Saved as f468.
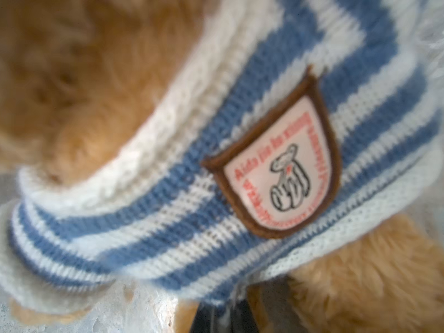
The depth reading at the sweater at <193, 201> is 5.2cm.
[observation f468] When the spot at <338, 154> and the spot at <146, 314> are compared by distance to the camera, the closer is the spot at <338, 154>.
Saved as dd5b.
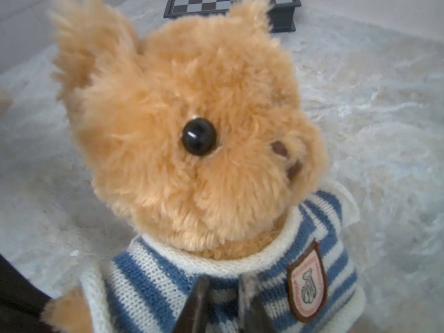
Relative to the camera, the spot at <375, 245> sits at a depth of 18.7cm.
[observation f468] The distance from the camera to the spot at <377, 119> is 5.8cm.
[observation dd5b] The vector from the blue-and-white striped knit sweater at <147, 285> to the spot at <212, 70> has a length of 9.9cm.
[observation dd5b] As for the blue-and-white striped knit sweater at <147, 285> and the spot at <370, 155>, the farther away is the spot at <370, 155>.
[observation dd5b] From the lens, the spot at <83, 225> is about 21.5cm away.
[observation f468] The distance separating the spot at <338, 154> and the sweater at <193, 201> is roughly 4.5cm.
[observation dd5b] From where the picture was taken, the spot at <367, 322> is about 15.7cm away.
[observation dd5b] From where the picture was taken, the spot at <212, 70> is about 8.3cm away.
